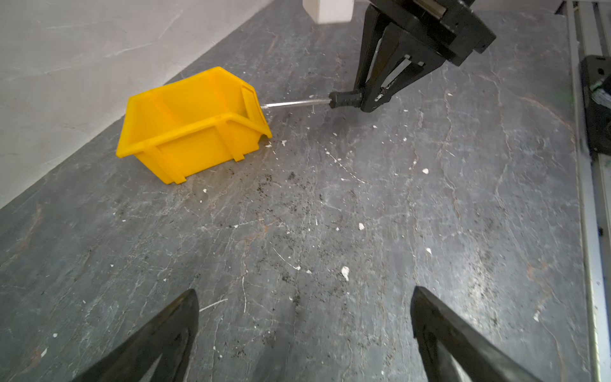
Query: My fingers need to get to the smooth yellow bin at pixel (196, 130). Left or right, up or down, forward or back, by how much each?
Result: You'd move 13.2 centimeters to the left, 2.4 centimeters up and 20.5 centimeters forward.
